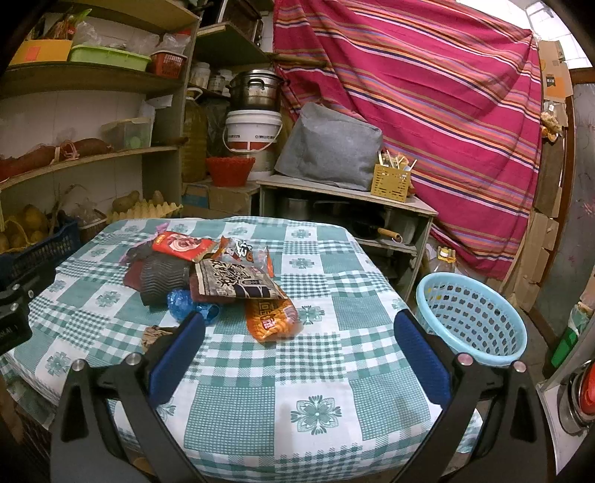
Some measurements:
- Distance from camera: which is greater, the crumpled blue bag near <185, 302> or the red striped cloth near <427, 112>?
- The red striped cloth.
- Distance from camera: which is greater, the red wrapper near <182, 245> or the green checked tablecloth near <334, 372>?
- The red wrapper.
- Distance from camera: which is greater, the orange wrapper near <272, 315> or the low cabinet near <345, 208>?
- The low cabinet.
- Distance from camera: which is greater, the light blue basket near <472, 320> or the black-and-white packet near <237, 282>?
- The light blue basket.
